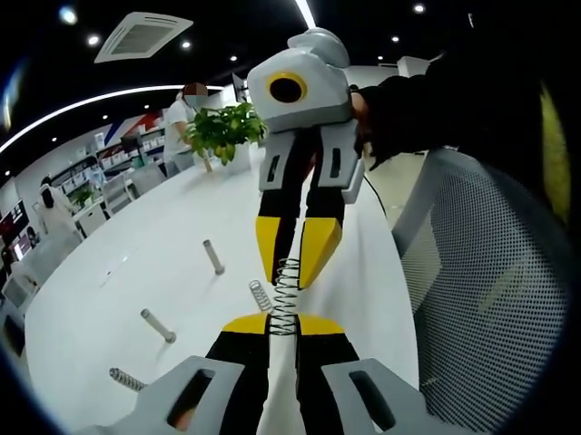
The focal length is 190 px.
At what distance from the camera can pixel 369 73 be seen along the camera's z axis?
339.2cm

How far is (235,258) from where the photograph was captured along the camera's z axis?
0.991ft

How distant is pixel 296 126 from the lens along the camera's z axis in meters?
0.146

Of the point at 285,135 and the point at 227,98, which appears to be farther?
the point at 227,98

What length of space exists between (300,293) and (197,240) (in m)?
0.255

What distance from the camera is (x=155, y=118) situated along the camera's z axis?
415.5cm

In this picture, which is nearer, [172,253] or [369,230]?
[369,230]

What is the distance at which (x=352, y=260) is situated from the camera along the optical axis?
10.11 inches

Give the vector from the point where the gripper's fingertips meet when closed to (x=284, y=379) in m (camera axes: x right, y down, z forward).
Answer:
(-0.005, 0.084, 0.020)

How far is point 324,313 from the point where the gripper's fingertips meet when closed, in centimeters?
9.7

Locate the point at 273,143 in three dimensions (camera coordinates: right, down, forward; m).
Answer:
(-0.011, -0.072, 0.157)

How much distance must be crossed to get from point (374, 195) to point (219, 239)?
360mm

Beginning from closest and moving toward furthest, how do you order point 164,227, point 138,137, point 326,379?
point 326,379 → point 164,227 → point 138,137

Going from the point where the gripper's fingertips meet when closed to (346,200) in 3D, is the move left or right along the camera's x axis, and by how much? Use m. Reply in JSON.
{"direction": "right", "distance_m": 0.037}

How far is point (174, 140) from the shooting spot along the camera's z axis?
1216mm

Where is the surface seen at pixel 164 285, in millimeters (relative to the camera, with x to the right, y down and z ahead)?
(-202, 101, 262)

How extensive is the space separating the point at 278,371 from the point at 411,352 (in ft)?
0.435

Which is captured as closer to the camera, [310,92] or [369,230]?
[310,92]

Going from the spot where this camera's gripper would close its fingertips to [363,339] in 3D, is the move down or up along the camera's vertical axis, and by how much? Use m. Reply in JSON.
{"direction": "down", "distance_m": 0.056}

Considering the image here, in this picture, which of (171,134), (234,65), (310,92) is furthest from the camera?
(234,65)

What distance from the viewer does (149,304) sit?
22.7cm

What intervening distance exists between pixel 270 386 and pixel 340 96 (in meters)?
0.246

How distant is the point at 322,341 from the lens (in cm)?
7.3

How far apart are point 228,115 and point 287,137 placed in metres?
0.655

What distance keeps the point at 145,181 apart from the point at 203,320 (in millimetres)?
2420

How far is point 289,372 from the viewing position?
0.141 m

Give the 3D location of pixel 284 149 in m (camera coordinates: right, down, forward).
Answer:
(-0.001, -0.063, 0.151)
